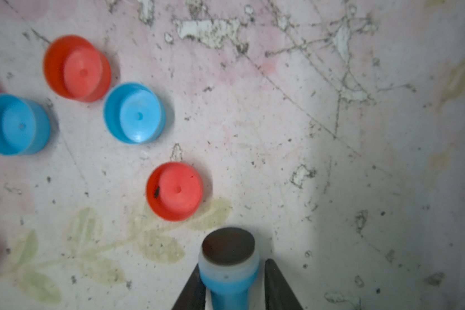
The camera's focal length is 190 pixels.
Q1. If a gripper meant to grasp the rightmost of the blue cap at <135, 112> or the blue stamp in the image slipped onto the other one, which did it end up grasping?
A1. The blue cap.

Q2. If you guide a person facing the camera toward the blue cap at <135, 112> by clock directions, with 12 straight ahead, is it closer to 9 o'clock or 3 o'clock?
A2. 3 o'clock.

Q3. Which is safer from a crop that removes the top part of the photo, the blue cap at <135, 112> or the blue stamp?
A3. The blue stamp.

